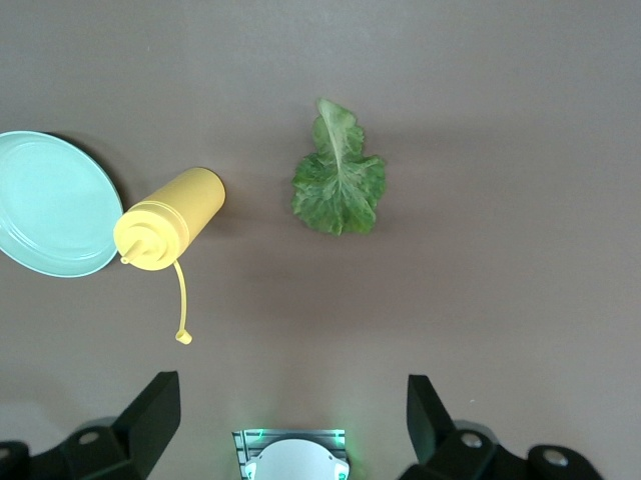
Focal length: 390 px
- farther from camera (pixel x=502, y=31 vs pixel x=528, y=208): Pixel x=528, y=208.
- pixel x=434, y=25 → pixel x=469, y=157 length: 15.5 cm.
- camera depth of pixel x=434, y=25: 41.8 cm.
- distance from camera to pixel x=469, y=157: 47.4 cm.
